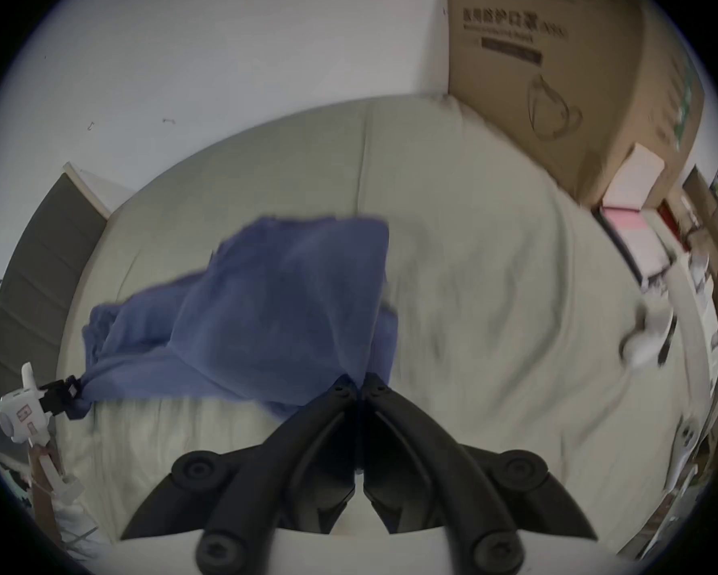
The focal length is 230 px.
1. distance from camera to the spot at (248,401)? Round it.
0.18 m
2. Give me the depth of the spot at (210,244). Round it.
0.29 m
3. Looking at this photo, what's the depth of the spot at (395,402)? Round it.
0.08 m
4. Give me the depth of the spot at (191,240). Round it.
0.30 m
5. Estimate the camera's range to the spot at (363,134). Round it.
0.37 m
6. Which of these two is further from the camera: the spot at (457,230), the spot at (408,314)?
The spot at (457,230)
